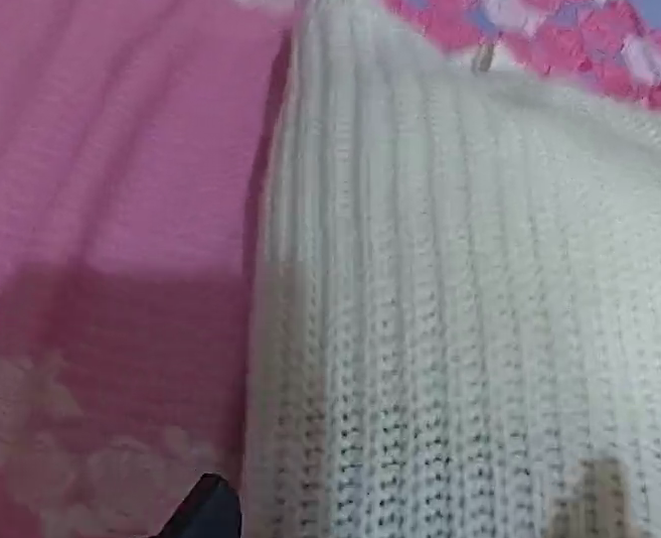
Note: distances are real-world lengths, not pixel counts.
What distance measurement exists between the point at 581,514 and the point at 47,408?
0.509 feet

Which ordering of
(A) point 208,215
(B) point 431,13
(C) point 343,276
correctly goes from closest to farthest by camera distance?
(C) point 343,276 → (A) point 208,215 → (B) point 431,13

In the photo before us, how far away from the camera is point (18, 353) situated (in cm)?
17.9

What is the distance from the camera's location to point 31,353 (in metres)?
0.180

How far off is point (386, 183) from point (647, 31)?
0.269 m

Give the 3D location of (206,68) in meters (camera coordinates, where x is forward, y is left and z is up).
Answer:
(0.244, 0.053, 0.082)

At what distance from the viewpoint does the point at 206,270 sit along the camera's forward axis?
206 millimetres

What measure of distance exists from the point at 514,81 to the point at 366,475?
0.205m

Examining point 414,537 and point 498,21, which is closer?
point 414,537

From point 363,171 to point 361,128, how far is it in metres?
0.019

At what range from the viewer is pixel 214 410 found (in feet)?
0.609

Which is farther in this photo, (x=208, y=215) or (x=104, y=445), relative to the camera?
(x=208, y=215)

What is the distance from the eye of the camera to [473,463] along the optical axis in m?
0.139

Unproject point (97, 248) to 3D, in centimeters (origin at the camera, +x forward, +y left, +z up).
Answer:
(20.0, 8.0, 0.8)

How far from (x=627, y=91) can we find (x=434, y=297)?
0.724ft

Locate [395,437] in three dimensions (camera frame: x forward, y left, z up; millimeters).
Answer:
(142, -15, -40)

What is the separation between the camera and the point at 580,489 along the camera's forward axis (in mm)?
137

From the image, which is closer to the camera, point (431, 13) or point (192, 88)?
point (192, 88)

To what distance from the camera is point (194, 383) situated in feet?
0.616

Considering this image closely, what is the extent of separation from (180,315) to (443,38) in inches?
7.22

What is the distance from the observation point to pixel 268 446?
0.147m

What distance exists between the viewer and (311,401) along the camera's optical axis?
14.9cm

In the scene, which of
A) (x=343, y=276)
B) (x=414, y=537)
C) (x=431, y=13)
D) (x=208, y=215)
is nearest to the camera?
(x=414, y=537)
